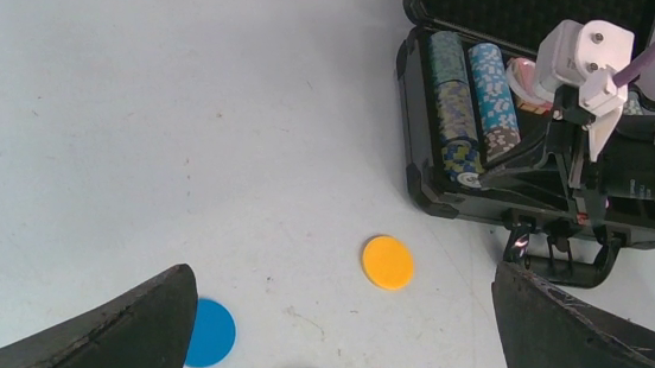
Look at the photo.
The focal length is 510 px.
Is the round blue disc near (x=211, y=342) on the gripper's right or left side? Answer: Left.
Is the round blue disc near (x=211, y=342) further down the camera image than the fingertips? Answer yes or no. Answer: Yes.
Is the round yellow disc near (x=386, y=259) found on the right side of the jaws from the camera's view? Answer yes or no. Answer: Yes.
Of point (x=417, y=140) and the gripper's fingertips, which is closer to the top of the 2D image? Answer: Point (x=417, y=140).
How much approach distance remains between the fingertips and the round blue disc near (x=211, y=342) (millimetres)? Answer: 84 millimeters.
